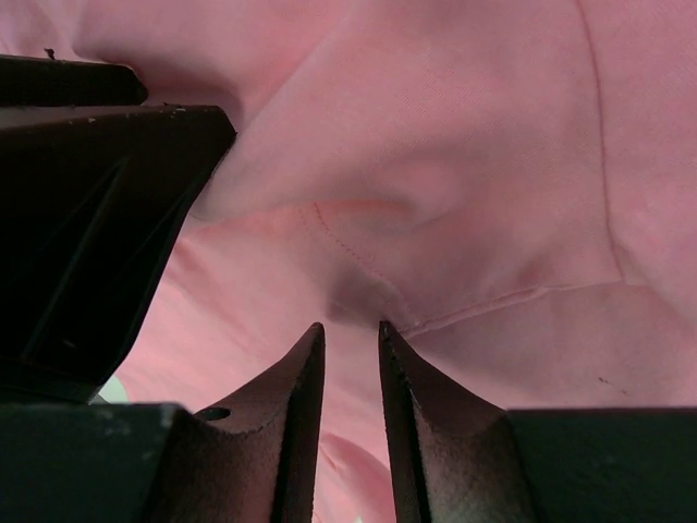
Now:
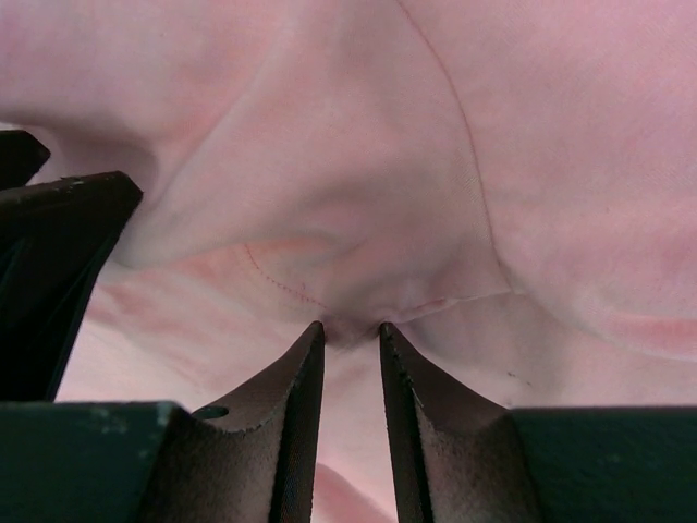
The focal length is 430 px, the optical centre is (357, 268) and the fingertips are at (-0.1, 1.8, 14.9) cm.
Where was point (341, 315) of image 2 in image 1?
[408, 296]
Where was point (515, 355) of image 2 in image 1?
[612, 358]
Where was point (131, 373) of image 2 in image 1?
[185, 335]
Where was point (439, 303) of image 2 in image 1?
[526, 292]
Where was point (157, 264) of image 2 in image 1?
[221, 218]
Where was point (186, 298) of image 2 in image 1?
[245, 257]
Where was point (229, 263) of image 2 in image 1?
[294, 222]
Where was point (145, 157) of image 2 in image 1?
[227, 97]
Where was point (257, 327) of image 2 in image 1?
[316, 297]
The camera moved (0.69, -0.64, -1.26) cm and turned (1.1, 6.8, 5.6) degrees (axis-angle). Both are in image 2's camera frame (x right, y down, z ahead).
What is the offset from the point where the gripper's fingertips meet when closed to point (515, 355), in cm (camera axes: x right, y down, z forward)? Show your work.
In image 1: (612, 358)
Lens distortion: small
Corrected for the turn = (612, 358) rotated by (-1.1, -6.8, -5.6) degrees = (555, 339)
Shift in x = 555 − 515 = 40 px
Pixels from centre = 555 − 357 = 198 px
Depth = (focal length × move right − pixels from centre × move ahead) / shift = (430 × 0.69 − 198 × (-1.26)) / 40 = (296.7 − (-249.48)) / 40 = 546.18 / 40 = 13.7 cm
Right of the camera = (x − centre x) × depth / focal length = (515 − 357) × 13.7 / 430 = 5.0 cm
Down from the camera = (y − centre y) × depth / focal length = (355 − 268) × 13.7 / 430 = 2.8 cm
From the fingertips = (right, down, depth) − fingertips = (5.0, 2.8, 13.7) − (-0.1, 1.8, 14.9) = (5.1, 1.0, -1.2) cm
If I closed now, would that point be between the fingertips? no
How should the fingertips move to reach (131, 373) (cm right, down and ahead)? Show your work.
In image 1: (185, 335)
Lens distortion: small
Corrected for the turn = (185, 335) rotated by (-1.1, -6.8, -5.6) degrees = (130, 368)
Shift in y = 368 − 373 = -5 px, too small to triangulate
Depth ≈ 20.5 cm
Right of the camera ≈ -10.9 cm
Down from the camera ≈ 5.1 cm
From the fingertips = (right, down, depth) − fingertips = (-10.9, 5.1, 20.5) − (-0.1, 1.8, 14.9) = (-10.8, 3.3, 5.6) cm
If I closed now, would that point be between the fingertips? no
